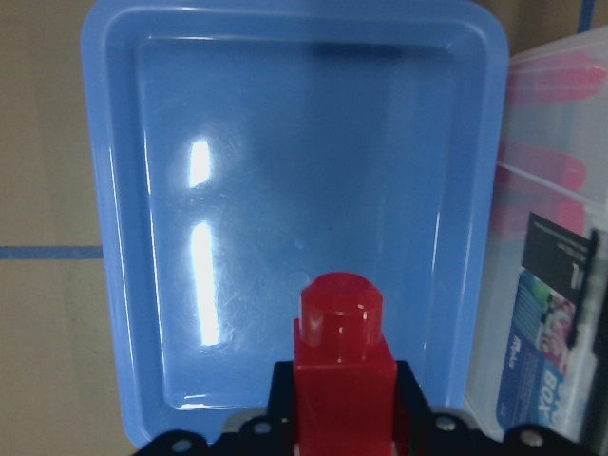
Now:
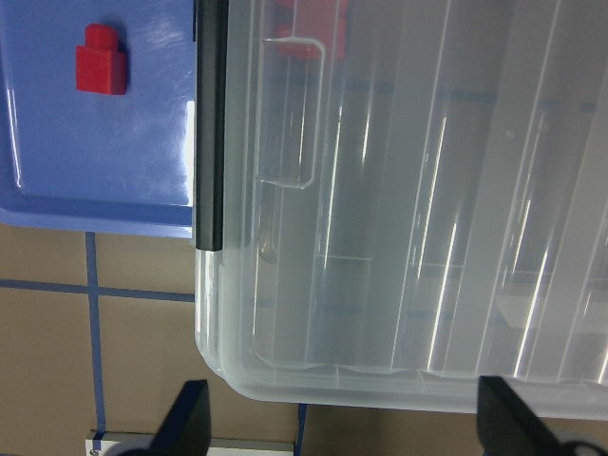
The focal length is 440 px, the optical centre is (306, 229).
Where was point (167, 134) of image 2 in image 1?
hidden
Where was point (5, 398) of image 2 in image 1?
out of view
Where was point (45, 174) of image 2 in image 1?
[202, 384]
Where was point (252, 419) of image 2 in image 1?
out of view
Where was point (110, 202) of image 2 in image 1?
hidden
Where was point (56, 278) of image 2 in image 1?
out of view
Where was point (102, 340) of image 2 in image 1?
out of view
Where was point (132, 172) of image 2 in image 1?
hidden
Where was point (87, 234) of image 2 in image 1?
hidden
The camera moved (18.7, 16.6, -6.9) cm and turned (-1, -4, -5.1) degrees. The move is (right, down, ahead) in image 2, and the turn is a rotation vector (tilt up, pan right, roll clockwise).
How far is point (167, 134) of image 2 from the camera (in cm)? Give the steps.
Match in image 1: hidden, so can't triangulate
Depth by eye ≈ 42.3 cm
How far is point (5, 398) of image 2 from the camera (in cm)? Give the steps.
Match in image 1: out of view, so can't triangulate
Depth by eye ≈ 51.5 cm
